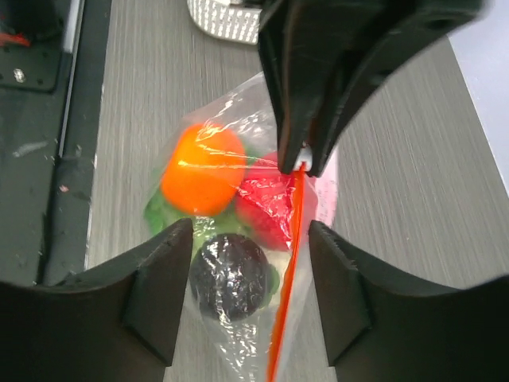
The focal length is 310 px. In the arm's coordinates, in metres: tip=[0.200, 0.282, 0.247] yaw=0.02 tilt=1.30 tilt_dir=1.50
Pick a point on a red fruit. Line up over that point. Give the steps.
Red fruit: pixel (264, 206)
Going straight down, the gripper lands at: (186, 283)
Offset right in the image ≈ 0.025 m
Offset up in the image ≈ 0.033 m
Image right, in the arm's axes = (cos(yaw), sin(yaw)) = (cos(0.02), sin(0.02)) = (1.000, 0.020)
Image up, in the arm's axes = (-sin(yaw), cos(yaw)) = (-0.020, 1.000)
Move = offset right × image right + offset up × image up = 0.025 × (1.000, 0.020) + 0.033 × (-0.020, 1.000) = (0.024, 0.034) m
Goal = tip + move = (0.200, 0.282) + (0.024, 0.034) = (0.224, 0.316) m
Length of the move = √(0.024² + 0.034²) = 0.042 m
Lined up before the move (within 0.02 m)? 0.042 ≥ 0.02, so no
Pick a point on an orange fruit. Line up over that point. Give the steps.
Orange fruit: pixel (203, 174)
Going straight down, the gripper lands at: (186, 283)
Offset right in the image ≈ -0.015 m, after correcting for the viewing angle (in raw pixels, the point is right of the landing spot)
Offset up in the image ≈ 0.057 m
Image right, in the arm's axes = (cos(yaw), sin(yaw)) = (cos(0.02), sin(0.02)) = (1.000, 0.020)
Image up, in the arm's axes = (-sin(yaw), cos(yaw)) = (-0.020, 1.000)
Move = offset right × image right + offset up × image up = -0.015 × (1.000, 0.020) + 0.057 × (-0.020, 1.000) = (-0.016, 0.057) m
Goal = tip + move = (0.200, 0.282) + (-0.016, 0.057) = (0.184, 0.339) m
Length of the move = √((-0.016)² + 0.057²) = 0.059 m
Lined up before the move (within 0.02 m)? 0.059 ≥ 0.02, so no
